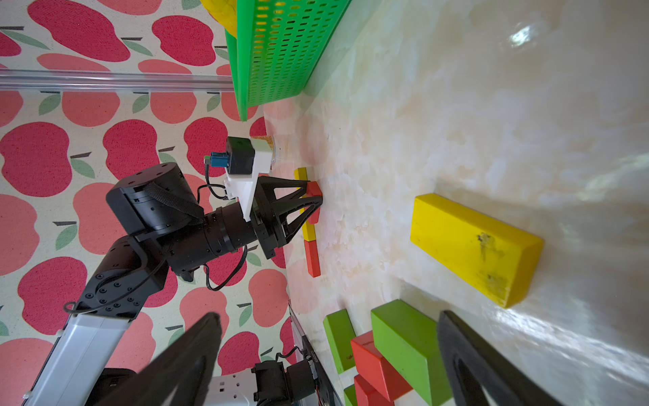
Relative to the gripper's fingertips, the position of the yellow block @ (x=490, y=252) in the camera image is higher.
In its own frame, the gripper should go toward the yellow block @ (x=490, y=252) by 7 centimeters to the right and 2 centimeters up.
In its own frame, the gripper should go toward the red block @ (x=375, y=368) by 4 centimeters to the right and 12 centimeters down.
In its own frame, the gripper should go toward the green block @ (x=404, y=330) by 5 centimeters to the right and 6 centimeters down.
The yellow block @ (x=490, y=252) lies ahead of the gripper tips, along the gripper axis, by 2 centimeters.
